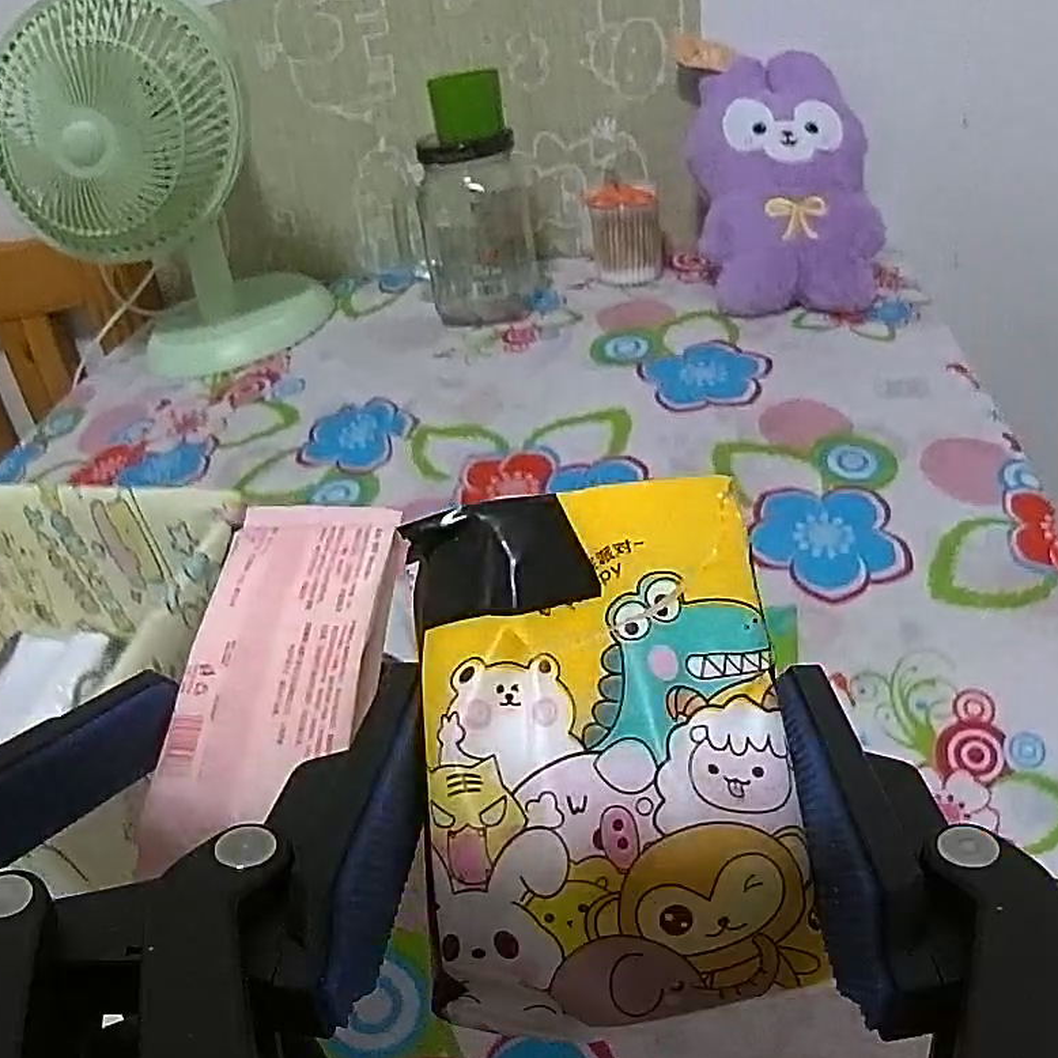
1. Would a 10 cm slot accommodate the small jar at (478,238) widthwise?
Yes.
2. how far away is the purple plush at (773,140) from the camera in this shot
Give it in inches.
22.7
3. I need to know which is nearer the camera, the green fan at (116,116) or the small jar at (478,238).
green fan
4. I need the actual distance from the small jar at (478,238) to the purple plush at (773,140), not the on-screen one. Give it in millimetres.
230
